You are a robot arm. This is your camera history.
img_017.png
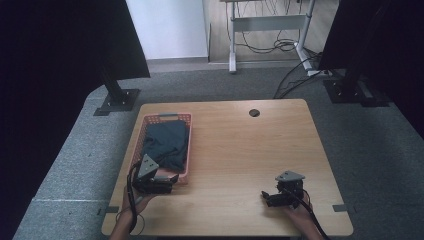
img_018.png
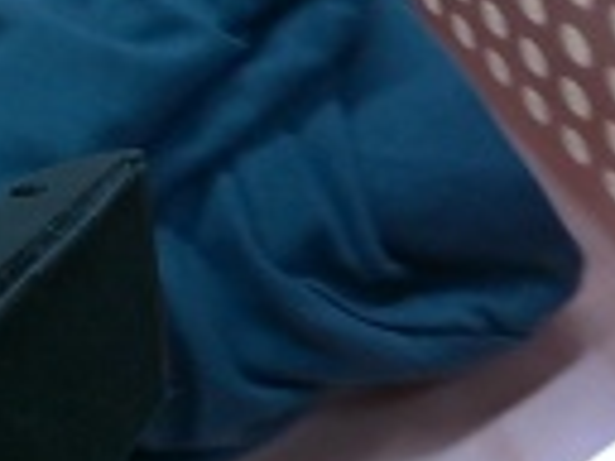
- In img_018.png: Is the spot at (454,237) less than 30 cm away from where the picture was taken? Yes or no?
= yes
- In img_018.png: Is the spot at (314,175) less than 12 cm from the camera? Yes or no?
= no
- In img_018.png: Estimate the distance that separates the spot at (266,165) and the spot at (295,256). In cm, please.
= 1.7
